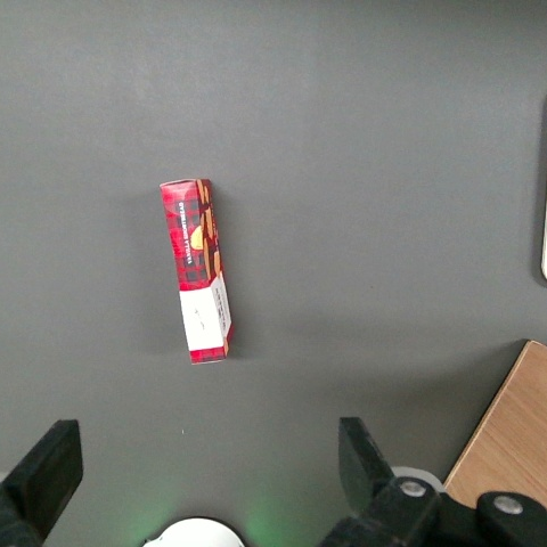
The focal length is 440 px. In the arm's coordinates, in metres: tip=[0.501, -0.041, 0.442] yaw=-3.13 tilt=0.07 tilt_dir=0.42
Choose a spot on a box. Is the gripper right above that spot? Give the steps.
Box: at (186, 198)
Spot straight below the gripper: (248, 255)
Offset right in the picture ~ -0.065 m
Offset up in the picture ~ 0.077 m
Picture right, in the arm's axes = (cos(yaw), sin(yaw)) = (cos(-3.13), sin(-3.13)) = (-1.000, -0.012)
Picture up, in the arm's axes = (-sin(yaw), cos(yaw)) = (0.012, -1.000)
Move = offset right * picture right + offset up * picture up = -0.065 * (-1.000, -0.012) + 0.077 * (0.012, -1.000) = (0.066, -0.076) m
Target = tip + move = (0.501, -0.041) + (0.066, -0.076) = (0.567, -0.117) m
Length of the move = sqrt(0.066**2 + (-0.076)**2) = 0.101 m
Lined up (within 0.02 m)? 0.101 >= 0.02, so no
